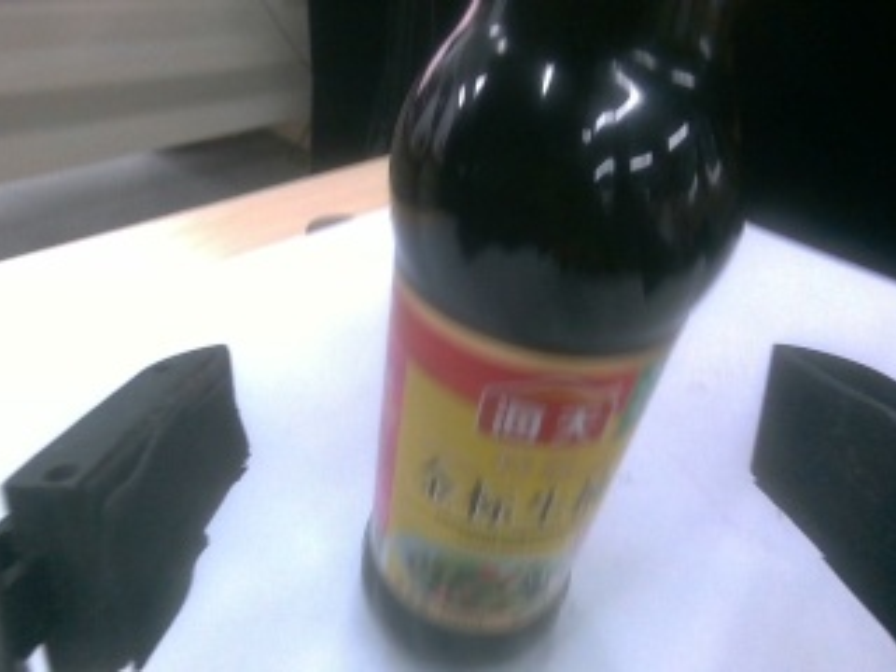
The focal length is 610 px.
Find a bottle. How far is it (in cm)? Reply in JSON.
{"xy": [544, 348], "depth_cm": 10.5}
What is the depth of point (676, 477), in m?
0.263
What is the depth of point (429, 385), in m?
0.121
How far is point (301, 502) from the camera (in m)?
0.227
